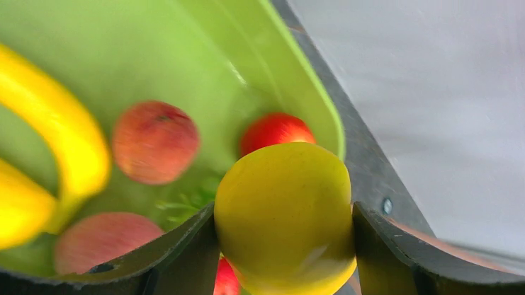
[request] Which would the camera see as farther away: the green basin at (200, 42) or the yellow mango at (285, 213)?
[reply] the green basin
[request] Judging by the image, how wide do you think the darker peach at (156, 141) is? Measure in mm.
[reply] 61 millimetres
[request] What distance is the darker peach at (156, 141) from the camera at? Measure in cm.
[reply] 22.3 centimetres
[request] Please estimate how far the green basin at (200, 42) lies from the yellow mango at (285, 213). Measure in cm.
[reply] 24.5 centimetres
